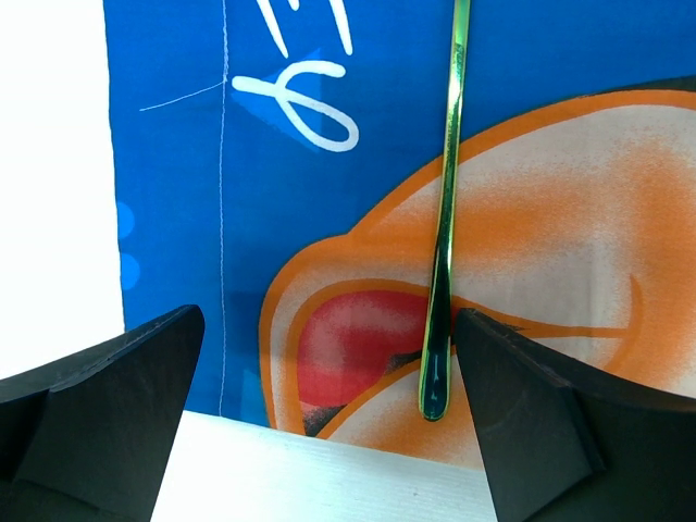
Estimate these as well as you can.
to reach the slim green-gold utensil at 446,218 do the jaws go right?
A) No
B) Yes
B
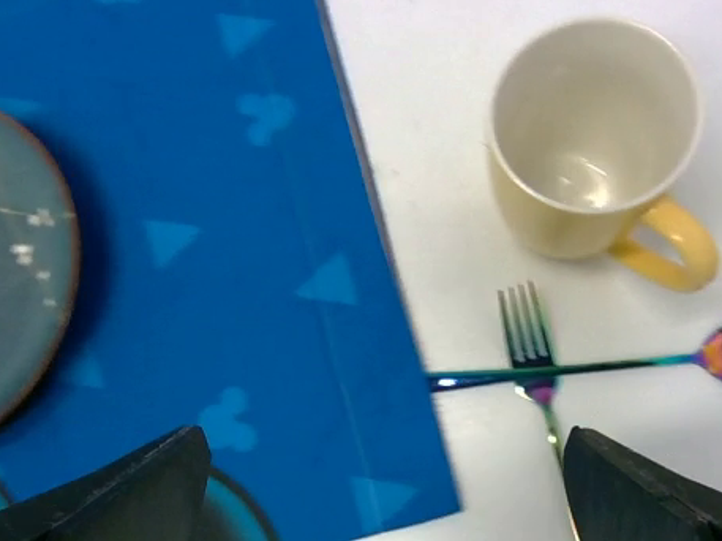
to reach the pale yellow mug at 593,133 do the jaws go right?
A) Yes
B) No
A
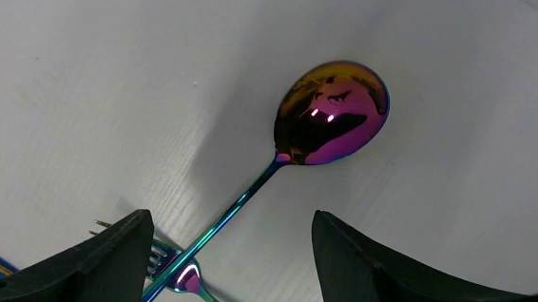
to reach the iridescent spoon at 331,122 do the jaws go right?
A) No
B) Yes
B
